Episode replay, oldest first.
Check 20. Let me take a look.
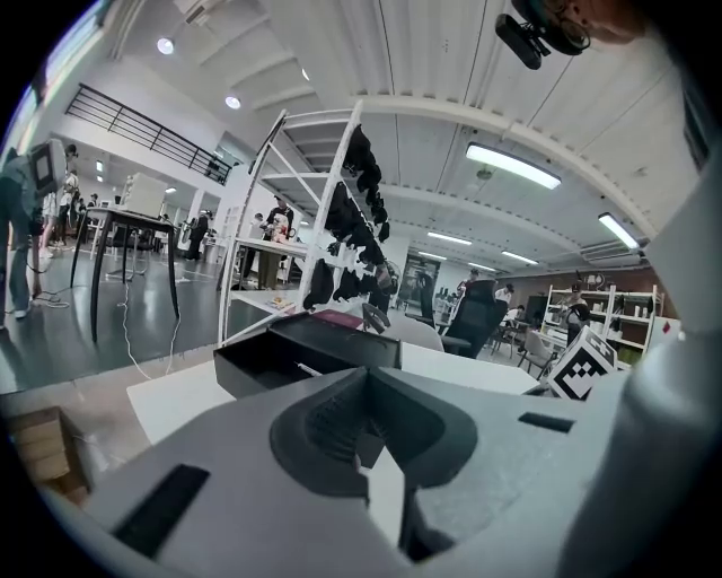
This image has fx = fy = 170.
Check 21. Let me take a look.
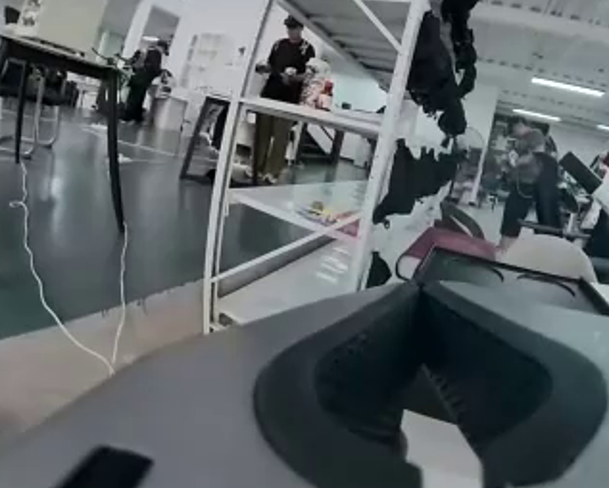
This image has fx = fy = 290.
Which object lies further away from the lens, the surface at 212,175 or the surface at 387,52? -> It would be the surface at 212,175.
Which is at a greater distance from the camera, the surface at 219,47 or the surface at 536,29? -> The more distant is the surface at 219,47.
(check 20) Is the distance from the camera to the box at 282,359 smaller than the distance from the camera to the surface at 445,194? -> Yep
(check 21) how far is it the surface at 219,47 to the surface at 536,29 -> It's about 4.788 meters.
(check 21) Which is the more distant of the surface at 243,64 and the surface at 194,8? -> Probably the surface at 194,8.
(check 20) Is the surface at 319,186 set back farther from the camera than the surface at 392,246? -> Nope
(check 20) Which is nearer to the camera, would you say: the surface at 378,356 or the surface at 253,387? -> The surface at 253,387, I think.
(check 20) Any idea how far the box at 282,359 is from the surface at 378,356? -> Close to 0.176 meters.
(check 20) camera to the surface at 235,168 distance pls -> Close to 4.242 meters.
